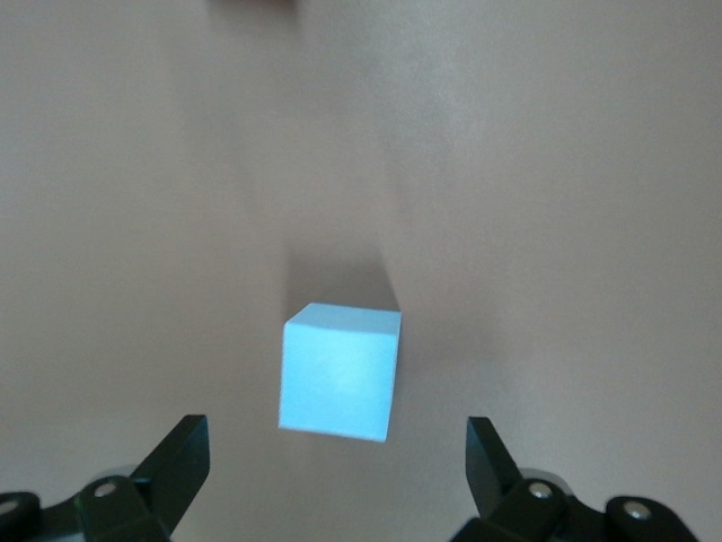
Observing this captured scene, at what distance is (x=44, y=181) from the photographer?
0.303m

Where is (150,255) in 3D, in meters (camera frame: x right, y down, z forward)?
(-0.148, -0.014, 0.301)

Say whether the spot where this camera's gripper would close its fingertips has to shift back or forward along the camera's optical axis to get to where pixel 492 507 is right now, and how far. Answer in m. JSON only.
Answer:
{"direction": "back", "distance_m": 0.047}

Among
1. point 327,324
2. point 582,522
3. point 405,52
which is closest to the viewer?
point 582,522

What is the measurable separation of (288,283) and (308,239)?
3.3 cm

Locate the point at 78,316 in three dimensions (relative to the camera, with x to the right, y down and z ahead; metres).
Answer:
(-0.208, 0.030, 0.316)

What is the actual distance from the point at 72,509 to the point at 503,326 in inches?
9.29

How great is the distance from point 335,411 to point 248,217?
13.8 centimetres

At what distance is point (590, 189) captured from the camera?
0.259 m

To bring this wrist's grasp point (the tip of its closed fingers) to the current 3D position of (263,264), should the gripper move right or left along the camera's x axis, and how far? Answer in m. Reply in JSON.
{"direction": "left", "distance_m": 0.057}

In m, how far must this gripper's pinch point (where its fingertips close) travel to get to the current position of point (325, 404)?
0.074

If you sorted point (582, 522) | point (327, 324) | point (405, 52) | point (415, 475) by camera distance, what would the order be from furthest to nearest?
1. point (415, 475)
2. point (405, 52)
3. point (327, 324)
4. point (582, 522)

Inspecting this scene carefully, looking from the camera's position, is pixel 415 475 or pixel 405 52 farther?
pixel 415 475

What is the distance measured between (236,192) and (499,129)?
170 mm

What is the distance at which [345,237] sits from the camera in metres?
0.282

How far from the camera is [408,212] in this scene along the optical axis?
27.5cm

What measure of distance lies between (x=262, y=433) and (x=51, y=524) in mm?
219

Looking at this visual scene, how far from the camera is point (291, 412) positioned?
0.240m

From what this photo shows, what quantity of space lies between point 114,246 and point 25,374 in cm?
12.8

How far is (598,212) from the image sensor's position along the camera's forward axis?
26.0 centimetres

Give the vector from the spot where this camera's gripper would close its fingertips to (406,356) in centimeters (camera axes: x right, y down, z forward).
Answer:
(3.8, -0.9, 12.4)

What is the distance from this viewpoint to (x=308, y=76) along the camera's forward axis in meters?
0.270

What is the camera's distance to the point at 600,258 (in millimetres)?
263

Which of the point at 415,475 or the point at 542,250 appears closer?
the point at 542,250

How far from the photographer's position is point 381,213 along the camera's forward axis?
277 mm

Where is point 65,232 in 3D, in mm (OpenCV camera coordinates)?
(-211, -31, 307)

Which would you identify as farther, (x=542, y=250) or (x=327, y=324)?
(x=542, y=250)
